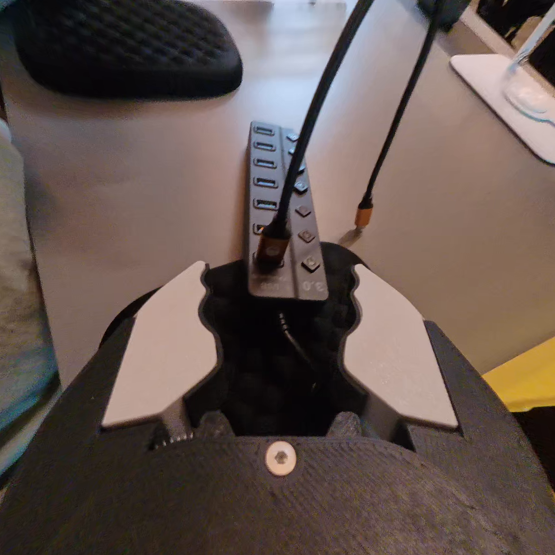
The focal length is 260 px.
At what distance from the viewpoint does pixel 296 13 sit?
1.161ft

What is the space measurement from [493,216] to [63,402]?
36.0 cm

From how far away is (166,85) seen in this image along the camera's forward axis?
0.23m

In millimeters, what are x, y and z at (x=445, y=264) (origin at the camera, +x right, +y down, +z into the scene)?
(150, -11, 229)

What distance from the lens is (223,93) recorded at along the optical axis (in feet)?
0.84

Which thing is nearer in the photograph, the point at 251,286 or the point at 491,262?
the point at 251,286

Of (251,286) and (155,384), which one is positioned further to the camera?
(251,286)

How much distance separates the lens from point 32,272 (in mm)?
160

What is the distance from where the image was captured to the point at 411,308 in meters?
0.09

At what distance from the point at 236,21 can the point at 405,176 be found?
0.908 feet

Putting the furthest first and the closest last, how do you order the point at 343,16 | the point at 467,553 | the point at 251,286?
the point at 343,16 > the point at 251,286 > the point at 467,553

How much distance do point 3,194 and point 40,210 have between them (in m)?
0.02

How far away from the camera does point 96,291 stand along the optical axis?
0.16 m

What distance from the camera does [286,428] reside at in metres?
0.14

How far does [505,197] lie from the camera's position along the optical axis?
0.29 metres

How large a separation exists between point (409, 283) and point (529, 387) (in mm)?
101

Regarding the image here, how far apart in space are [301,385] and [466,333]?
0.15 m

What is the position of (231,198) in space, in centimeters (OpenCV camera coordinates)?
(-3.7, -6.3, 21.0)

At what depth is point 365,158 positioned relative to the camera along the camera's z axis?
0.869 ft

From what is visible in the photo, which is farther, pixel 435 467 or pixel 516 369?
pixel 516 369

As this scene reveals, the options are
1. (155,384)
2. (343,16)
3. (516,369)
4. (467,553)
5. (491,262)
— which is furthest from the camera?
(343,16)

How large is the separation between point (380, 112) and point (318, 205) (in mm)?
173

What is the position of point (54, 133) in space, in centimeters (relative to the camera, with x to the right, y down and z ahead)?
(-16.8, -10.9, 20.0)
